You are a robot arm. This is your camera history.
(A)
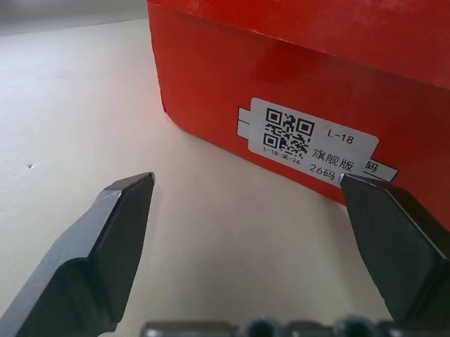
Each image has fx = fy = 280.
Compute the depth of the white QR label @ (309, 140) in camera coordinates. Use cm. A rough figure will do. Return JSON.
{"value_cm": 11}
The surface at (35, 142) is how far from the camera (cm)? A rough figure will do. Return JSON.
{"value_cm": 14}
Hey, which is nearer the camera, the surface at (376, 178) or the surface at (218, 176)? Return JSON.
{"value": "surface at (376, 178)"}
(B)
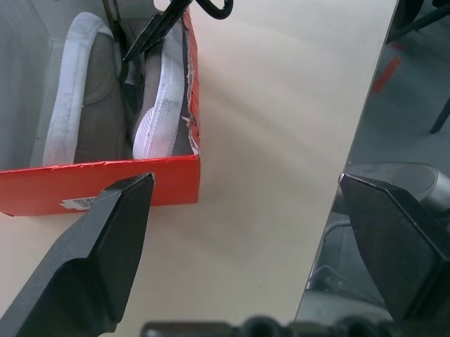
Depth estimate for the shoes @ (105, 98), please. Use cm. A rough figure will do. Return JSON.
{"value_cm": 19}
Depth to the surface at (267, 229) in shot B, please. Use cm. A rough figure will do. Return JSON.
{"value_cm": 22}
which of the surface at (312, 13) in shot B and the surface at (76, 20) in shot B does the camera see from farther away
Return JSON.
{"value": "surface at (312, 13) in shot B"}
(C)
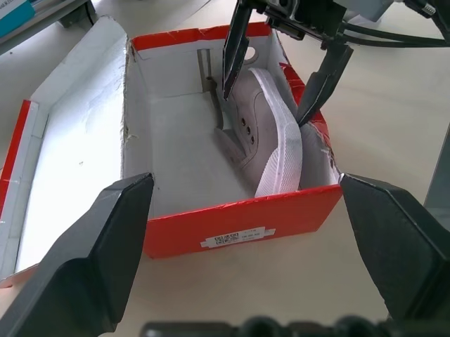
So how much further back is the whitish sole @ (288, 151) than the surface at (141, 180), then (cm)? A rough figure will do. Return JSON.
{"value_cm": 10}
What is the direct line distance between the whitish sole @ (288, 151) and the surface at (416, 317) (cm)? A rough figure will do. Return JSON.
{"value_cm": 14}
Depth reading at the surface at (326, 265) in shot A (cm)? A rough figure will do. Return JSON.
{"value_cm": 10}
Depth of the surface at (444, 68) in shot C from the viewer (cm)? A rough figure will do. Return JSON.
{"value_cm": 34}
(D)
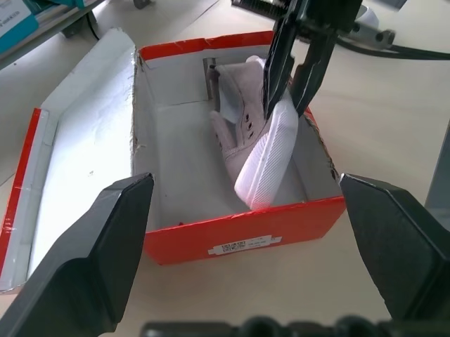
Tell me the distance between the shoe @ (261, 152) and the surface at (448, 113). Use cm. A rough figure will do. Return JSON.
{"value_cm": 26}
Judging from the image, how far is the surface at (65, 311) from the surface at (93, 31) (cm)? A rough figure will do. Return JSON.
{"value_cm": 44}
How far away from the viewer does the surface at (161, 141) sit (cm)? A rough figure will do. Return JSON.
{"value_cm": 29}
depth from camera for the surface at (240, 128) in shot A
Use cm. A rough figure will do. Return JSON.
{"value_cm": 13}
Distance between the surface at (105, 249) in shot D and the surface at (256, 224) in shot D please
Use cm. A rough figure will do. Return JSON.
{"value_cm": 13}
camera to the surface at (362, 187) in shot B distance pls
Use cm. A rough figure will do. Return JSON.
{"value_cm": 9}
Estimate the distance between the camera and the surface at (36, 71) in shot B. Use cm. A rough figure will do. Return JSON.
{"value_cm": 22}
